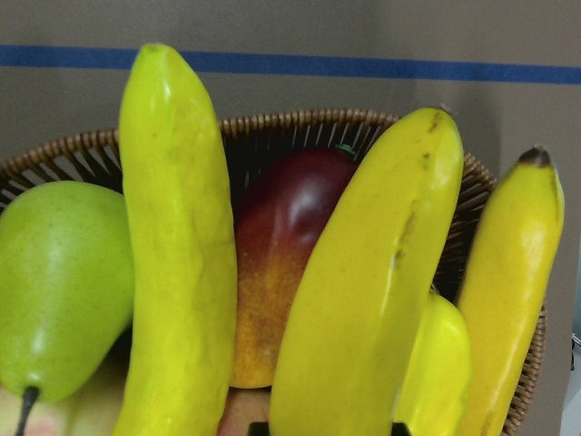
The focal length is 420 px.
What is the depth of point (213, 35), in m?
0.22
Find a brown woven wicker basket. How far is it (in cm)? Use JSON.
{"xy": [257, 140], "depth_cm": 19.5}
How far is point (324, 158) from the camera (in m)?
0.19
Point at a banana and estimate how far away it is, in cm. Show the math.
Location: (361, 294)
Edge pixels: (310, 259), (427, 293)
Span in pixels = √((427 - 310)² + (293 - 259)²) = 122 px
True span ≈ 3.8 cm
Distance from the camera = focal length · true span / span in pixels = 420 · 3.8 / 122 = 13.1 cm
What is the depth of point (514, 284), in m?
0.18
